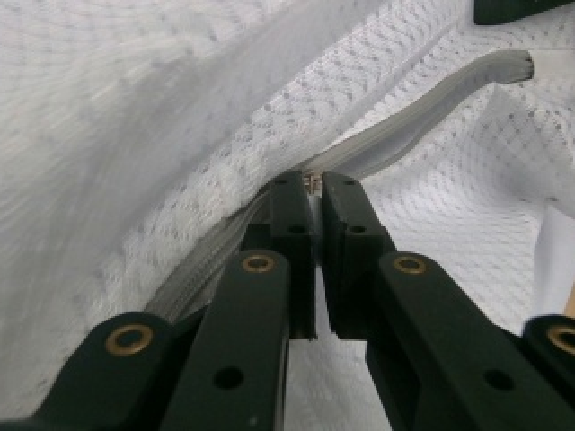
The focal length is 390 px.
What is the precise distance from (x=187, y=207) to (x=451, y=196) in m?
0.112

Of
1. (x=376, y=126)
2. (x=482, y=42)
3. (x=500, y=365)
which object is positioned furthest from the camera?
(x=482, y=42)

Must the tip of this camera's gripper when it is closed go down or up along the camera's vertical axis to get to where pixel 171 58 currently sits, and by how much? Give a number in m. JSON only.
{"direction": "up", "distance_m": 0.037}

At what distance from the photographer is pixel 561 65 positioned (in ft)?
0.526

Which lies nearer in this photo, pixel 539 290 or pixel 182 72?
pixel 182 72

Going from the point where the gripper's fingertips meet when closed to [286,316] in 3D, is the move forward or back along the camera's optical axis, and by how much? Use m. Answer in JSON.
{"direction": "back", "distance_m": 0.043}

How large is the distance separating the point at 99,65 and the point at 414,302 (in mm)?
105

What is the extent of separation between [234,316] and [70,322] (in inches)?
1.79

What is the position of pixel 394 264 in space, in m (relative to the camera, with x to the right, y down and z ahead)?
(0.020, 0.009, 0.074)

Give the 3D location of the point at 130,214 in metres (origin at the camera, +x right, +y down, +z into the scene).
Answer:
(-0.038, 0.000, 0.094)

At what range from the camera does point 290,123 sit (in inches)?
4.57

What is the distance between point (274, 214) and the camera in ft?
0.300

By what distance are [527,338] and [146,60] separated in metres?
0.102

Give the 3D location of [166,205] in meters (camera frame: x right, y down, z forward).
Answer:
(-0.031, -0.003, 0.099)

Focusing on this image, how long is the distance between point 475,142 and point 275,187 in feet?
0.330

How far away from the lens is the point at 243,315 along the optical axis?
6.2 centimetres

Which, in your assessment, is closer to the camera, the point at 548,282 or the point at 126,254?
the point at 126,254

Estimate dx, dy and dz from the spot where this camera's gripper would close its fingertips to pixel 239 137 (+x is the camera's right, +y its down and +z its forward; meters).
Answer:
(-0.018, -0.017, 0.001)

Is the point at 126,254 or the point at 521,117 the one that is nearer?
the point at 126,254

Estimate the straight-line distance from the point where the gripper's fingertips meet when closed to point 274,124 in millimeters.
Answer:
24

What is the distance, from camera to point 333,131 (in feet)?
0.420

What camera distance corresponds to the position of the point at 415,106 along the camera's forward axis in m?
0.146

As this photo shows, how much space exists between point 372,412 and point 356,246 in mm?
57

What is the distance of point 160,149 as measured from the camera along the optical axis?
99mm

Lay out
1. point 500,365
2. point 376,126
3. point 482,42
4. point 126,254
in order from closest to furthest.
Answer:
1. point 500,365
2. point 126,254
3. point 376,126
4. point 482,42

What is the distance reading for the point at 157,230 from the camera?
0.096 m

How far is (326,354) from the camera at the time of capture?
0.106 metres
